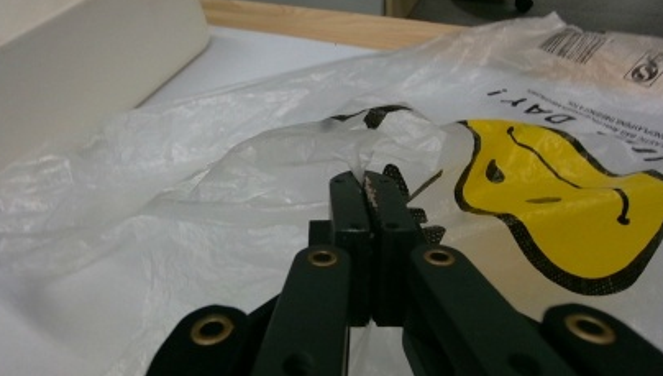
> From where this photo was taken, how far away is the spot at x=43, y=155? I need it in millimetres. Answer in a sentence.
That's 244 millimetres.
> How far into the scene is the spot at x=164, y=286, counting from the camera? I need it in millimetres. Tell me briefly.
Roughly 191 millimetres from the viewpoint.
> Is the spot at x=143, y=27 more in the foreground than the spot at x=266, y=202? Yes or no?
no
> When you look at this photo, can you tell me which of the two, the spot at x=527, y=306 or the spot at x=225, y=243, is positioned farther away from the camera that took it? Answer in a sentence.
My answer is the spot at x=225, y=243.
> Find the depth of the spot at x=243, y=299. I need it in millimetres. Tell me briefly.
Approximately 180 millimetres.
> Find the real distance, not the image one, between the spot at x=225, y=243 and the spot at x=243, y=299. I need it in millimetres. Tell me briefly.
Approximately 32 millimetres.
